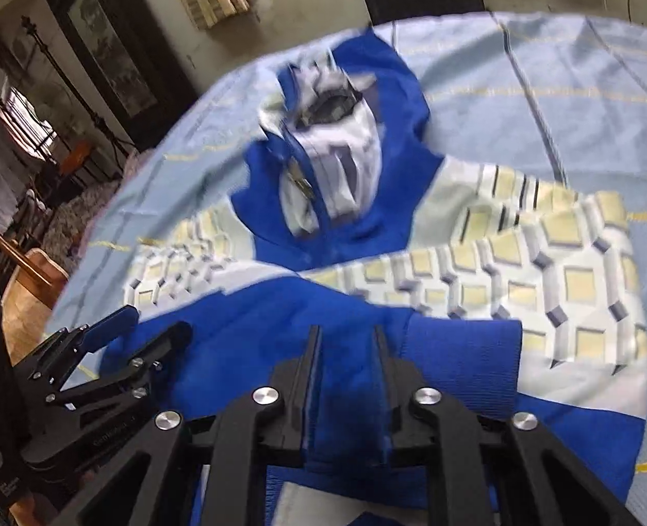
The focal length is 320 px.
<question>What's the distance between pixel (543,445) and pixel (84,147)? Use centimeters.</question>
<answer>My estimate is 300.9cm.</answer>
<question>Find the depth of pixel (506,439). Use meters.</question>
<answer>0.061m.</answer>
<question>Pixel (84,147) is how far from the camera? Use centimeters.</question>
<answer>Its depth is about 198.3cm.</answer>
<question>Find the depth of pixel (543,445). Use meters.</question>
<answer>Around 0.052m.</answer>
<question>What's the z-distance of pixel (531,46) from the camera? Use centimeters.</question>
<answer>The camera is 26.0cm from pixel (531,46).</answer>
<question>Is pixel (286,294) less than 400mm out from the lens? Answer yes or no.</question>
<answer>yes</answer>
